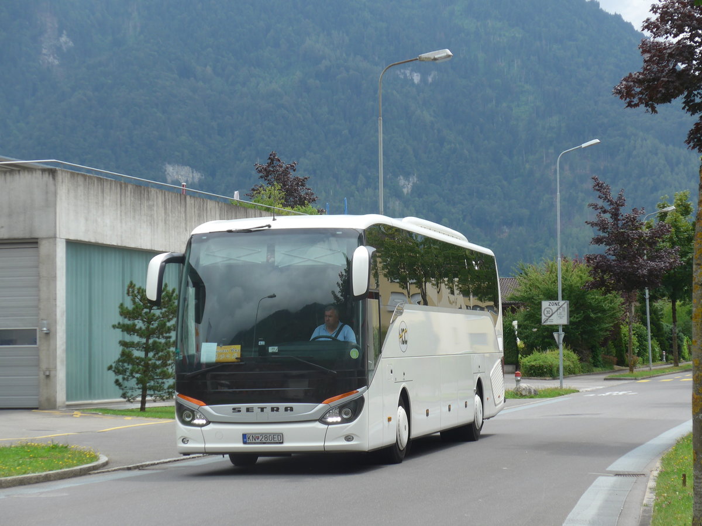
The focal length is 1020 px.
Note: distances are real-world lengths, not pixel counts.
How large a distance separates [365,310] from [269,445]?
2.03 m

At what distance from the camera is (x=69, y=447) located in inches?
593

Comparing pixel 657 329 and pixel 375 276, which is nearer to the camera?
pixel 375 276

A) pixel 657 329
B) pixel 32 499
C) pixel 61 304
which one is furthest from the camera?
pixel 657 329

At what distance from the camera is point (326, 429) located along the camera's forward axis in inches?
487

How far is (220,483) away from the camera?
12000 mm

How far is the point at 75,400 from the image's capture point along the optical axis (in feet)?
85.8

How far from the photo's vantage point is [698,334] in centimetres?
714

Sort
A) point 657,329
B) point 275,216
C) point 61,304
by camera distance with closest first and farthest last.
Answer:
1. point 275,216
2. point 61,304
3. point 657,329

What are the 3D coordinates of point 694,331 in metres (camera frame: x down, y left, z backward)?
(0.49, -2.43, -7.24)

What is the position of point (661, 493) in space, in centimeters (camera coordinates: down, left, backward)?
(229, -308, -1015)

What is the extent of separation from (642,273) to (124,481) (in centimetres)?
3898

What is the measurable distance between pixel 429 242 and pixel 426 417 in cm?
281

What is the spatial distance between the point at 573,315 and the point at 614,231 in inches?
206

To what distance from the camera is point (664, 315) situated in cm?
7969

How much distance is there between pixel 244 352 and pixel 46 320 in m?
14.0

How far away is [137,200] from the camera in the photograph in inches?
1148

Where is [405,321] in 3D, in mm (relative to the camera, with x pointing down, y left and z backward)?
(827, -778, -14531)

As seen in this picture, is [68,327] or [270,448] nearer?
[270,448]

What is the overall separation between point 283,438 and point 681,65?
27.8 feet

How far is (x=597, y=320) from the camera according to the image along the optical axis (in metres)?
52.1

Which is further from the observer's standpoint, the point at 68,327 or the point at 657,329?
the point at 657,329

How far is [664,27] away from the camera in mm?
16000
